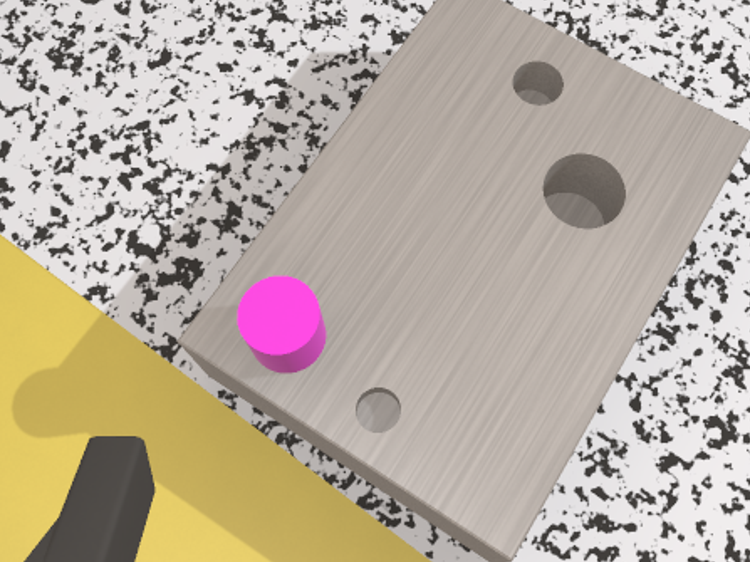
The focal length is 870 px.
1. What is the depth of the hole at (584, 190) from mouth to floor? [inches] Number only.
1
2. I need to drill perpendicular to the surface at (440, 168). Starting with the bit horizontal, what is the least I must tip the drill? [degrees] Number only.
90
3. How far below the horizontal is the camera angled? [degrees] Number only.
71
